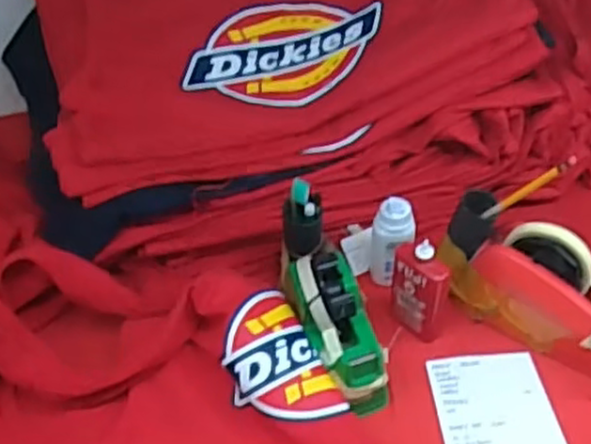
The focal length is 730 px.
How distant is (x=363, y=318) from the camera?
0.708 m

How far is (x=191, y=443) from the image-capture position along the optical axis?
64.7 centimetres

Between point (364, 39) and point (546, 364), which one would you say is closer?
point (546, 364)

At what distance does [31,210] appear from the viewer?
32.67 inches

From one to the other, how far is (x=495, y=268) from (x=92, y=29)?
1.646ft

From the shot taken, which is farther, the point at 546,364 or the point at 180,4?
the point at 180,4

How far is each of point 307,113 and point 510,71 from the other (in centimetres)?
22.1

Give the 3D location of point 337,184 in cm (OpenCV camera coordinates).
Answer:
(4.7, -4.1, 80.7)

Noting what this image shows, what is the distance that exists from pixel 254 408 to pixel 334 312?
11.3 centimetres

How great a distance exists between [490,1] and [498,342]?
36.6 centimetres

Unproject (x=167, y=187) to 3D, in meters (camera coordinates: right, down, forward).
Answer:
(-0.131, -0.035, 0.753)

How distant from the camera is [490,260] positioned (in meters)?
0.719

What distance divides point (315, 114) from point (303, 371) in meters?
0.290

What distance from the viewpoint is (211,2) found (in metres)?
0.849

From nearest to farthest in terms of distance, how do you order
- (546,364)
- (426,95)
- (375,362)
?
(375,362)
(546,364)
(426,95)

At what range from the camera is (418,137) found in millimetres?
790

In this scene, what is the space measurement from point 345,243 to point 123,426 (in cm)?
30.4

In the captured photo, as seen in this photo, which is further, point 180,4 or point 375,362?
point 180,4

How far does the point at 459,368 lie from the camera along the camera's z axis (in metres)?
0.717

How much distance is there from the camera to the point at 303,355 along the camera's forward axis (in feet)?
2.176

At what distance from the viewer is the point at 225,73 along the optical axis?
31.88 inches

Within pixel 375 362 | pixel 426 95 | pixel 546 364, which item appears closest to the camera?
pixel 375 362

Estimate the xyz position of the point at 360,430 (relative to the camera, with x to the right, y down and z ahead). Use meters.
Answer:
(0.059, 0.188, 0.659)
